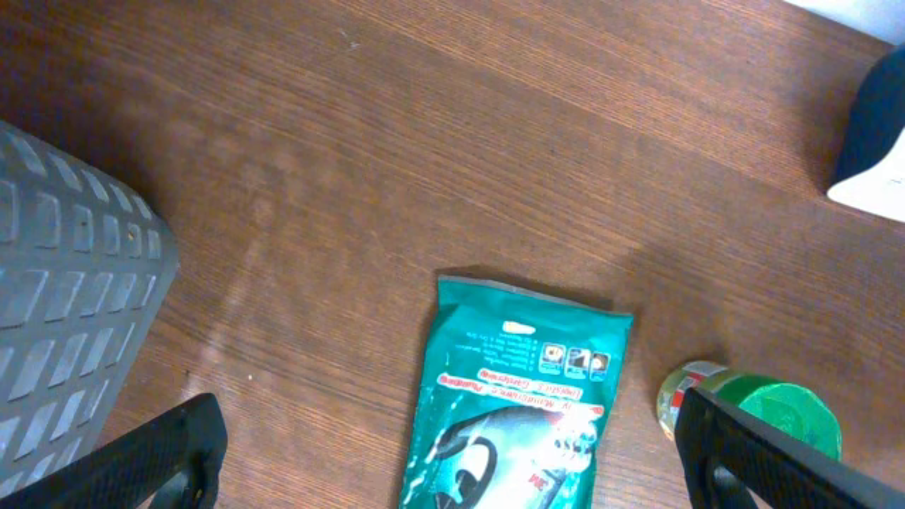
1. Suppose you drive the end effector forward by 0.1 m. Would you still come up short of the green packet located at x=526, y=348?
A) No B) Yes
B
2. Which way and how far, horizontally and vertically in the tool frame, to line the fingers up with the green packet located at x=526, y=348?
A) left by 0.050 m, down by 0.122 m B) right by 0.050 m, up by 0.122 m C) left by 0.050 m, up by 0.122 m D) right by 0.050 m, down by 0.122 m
D
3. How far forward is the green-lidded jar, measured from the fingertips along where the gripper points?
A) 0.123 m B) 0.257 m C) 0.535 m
A
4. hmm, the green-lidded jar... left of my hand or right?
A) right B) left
A
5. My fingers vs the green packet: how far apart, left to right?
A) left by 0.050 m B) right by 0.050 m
B
